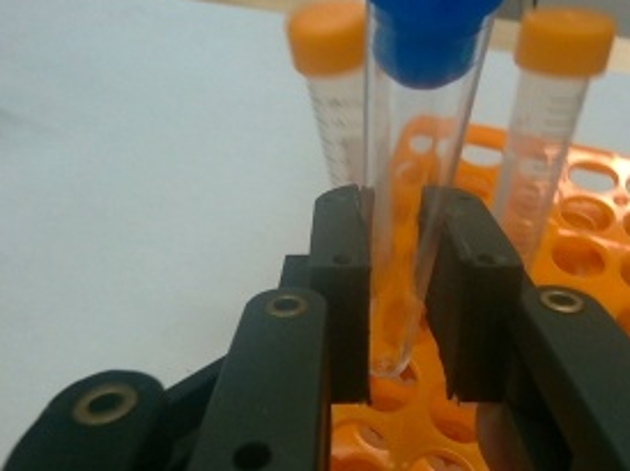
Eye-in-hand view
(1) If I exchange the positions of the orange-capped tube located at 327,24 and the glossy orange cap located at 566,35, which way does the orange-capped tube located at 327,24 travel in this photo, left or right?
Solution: Right
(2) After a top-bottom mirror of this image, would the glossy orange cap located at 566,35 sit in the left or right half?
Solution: Right
